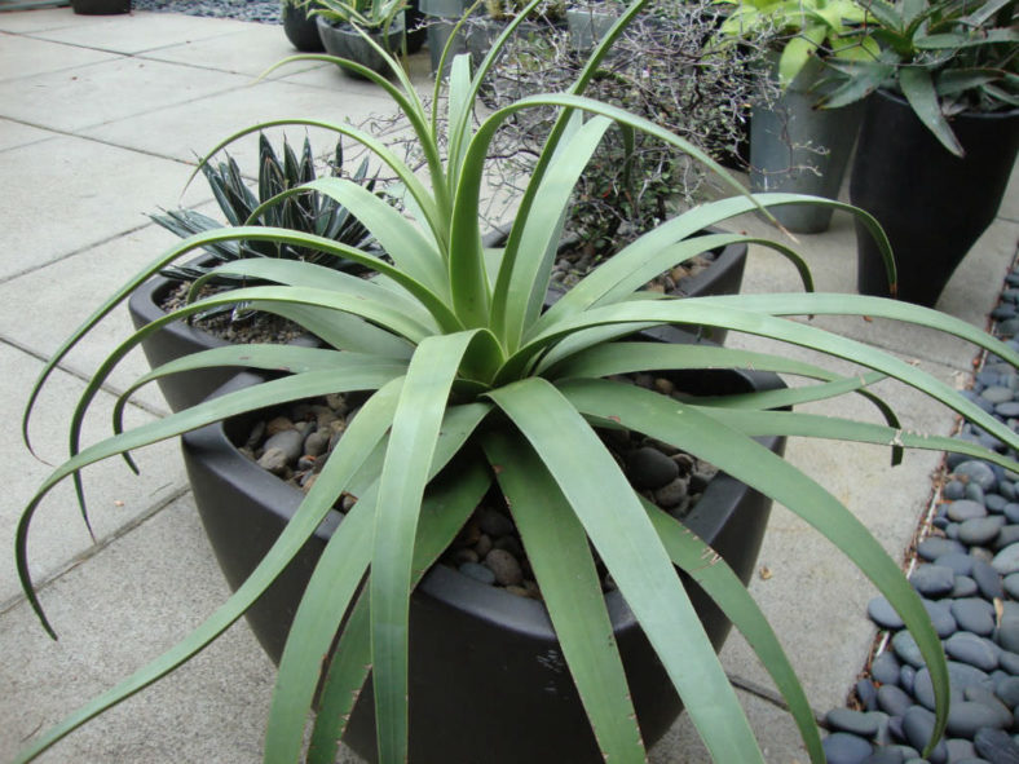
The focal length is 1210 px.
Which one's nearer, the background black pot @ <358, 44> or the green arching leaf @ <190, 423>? the green arching leaf
